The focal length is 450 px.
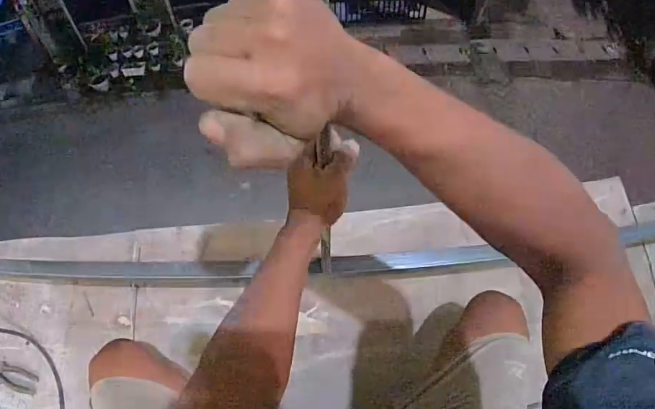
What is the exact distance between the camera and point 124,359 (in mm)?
607

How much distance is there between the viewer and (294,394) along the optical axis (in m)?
0.781

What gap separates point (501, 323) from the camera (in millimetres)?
665

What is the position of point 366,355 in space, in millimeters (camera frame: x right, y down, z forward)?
(77, 279, 790)

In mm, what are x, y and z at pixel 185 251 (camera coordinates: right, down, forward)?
(-311, 106, 942)

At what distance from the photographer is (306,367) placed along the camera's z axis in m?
0.819

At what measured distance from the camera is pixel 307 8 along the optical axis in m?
0.230

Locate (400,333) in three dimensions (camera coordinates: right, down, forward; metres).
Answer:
(0.140, 0.242, 0.806)

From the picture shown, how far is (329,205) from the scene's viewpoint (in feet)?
1.557

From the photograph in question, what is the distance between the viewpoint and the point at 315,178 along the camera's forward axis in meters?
0.468

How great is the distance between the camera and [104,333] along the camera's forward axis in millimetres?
856

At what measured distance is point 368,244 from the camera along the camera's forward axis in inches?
33.75
